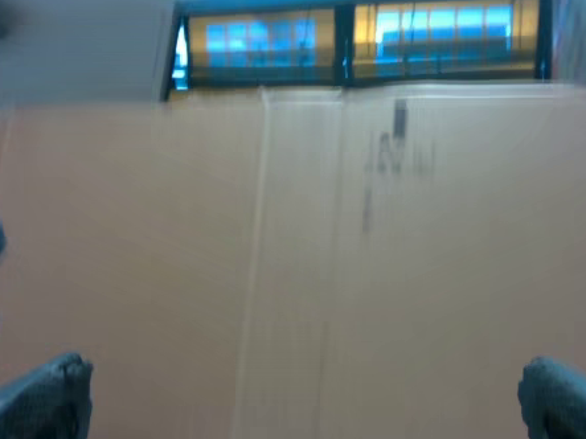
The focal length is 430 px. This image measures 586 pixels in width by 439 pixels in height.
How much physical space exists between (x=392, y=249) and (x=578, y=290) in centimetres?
27.3

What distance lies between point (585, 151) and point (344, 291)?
426 mm

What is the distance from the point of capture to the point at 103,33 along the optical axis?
70.12 inches

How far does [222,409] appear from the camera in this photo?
0.72 metres

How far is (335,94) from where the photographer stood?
76.1cm

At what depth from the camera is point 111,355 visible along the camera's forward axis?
2.669 feet

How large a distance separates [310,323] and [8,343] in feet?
2.10

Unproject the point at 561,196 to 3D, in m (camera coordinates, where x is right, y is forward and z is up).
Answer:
(0.404, 0.620, 0.035)

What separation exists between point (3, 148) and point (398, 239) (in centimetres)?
89.9

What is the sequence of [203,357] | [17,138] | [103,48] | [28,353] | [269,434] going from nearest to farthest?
1. [269,434]
2. [203,357]
3. [28,353]
4. [17,138]
5. [103,48]

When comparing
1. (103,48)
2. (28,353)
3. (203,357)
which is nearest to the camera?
(203,357)

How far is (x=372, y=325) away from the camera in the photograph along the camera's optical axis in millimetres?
672

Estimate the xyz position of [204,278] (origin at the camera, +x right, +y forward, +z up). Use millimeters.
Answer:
(-157, 779, -105)

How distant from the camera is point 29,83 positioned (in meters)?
1.82

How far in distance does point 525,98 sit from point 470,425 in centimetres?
50.7

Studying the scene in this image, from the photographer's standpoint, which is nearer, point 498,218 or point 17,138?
point 498,218

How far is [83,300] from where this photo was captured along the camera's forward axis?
85.5 cm

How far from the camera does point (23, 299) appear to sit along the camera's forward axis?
90.2cm

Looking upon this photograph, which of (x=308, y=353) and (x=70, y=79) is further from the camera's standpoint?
(x=70, y=79)

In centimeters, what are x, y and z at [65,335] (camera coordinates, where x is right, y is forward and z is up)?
(-44.1, 85.5, -22.5)

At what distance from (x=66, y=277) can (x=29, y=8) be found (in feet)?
4.98

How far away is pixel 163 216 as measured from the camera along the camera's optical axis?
32.65 inches

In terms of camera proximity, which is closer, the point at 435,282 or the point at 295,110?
the point at 435,282
